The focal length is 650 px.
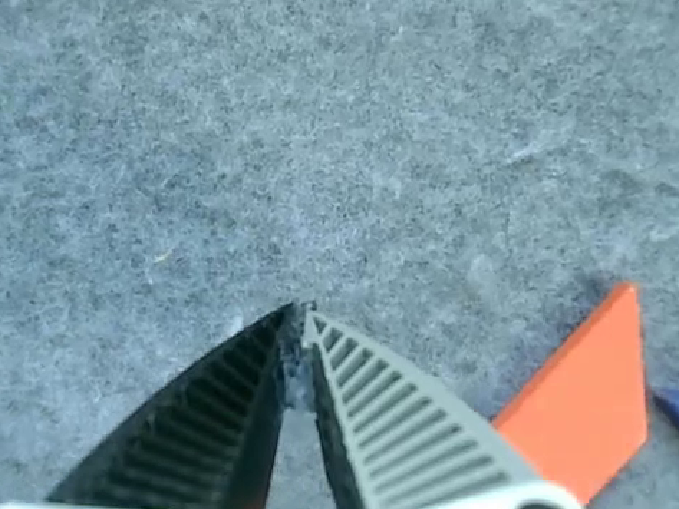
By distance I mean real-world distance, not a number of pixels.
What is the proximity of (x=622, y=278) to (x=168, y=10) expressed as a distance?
125 mm

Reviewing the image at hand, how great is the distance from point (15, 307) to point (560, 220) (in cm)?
13.5

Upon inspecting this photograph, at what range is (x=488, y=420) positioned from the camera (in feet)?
0.511

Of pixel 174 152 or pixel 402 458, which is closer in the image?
pixel 402 458

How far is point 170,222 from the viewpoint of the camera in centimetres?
15.9

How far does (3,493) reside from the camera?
16.7 centimetres

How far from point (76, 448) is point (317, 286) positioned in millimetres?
74

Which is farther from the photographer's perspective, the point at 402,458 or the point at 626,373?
the point at 626,373

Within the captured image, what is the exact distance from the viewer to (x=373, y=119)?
0.504 ft

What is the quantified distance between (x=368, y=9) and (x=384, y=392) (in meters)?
0.094

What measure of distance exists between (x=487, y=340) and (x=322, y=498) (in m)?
0.055

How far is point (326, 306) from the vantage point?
0.157 m

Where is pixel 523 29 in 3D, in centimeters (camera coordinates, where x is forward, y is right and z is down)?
(15.0, 4.3, -5.2)

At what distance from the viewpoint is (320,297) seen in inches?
6.19

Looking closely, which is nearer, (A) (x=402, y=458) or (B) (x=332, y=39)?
(A) (x=402, y=458)

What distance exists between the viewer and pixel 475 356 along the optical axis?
0.509 feet

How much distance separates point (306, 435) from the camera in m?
0.159

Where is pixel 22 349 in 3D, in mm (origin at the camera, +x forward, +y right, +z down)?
(165, -80, 24)

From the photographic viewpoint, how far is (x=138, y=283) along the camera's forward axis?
0.527 ft

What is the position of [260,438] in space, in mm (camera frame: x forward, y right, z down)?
(105, -13, 29)

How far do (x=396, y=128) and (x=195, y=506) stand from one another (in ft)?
0.327
